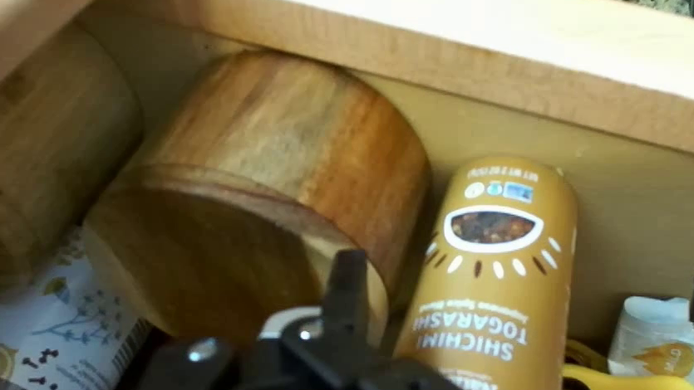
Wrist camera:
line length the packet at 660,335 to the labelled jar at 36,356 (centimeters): 23.2
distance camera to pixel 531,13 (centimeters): 17.9
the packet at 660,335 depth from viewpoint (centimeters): 22.3
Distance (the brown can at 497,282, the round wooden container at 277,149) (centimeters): 6.9
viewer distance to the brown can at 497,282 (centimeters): 15.8
